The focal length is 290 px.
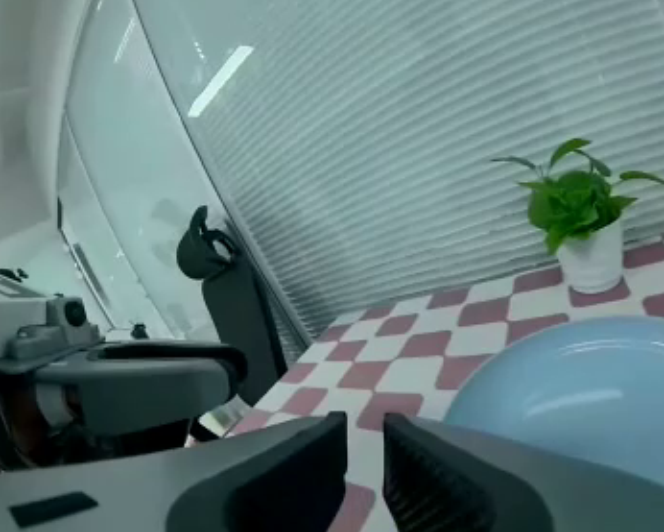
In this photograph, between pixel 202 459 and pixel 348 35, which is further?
pixel 348 35

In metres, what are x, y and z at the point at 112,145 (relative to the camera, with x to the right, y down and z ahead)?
(-1.026, -0.555, 1.136)

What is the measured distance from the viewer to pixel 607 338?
20.3 cm

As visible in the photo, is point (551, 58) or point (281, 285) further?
point (281, 285)

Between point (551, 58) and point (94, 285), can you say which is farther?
point (94, 285)

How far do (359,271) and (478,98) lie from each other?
18.38 inches

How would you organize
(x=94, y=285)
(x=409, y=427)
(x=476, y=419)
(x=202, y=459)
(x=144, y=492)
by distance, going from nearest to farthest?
(x=144, y=492) < (x=202, y=459) < (x=409, y=427) < (x=476, y=419) < (x=94, y=285)

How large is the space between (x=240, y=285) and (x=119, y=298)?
191.9 cm

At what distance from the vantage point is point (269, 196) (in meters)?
0.78

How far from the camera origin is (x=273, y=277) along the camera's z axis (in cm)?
91.6

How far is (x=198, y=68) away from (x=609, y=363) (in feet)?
3.48

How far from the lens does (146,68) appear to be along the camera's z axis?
2.641 ft

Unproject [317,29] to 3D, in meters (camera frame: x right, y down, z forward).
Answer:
(-0.040, -0.491, 0.509)

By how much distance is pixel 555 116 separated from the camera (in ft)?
1.20

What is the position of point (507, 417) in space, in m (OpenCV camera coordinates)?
(0.164, 0.145, 0.226)

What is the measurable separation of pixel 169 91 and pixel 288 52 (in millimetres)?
485

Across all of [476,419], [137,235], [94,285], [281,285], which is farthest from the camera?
[94,285]

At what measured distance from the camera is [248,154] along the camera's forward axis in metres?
0.76

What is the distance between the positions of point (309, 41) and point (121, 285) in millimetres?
2005

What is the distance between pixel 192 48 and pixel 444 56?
27.85 inches

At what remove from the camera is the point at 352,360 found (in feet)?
1.70

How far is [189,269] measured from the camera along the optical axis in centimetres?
90.4

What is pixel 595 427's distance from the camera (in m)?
0.16
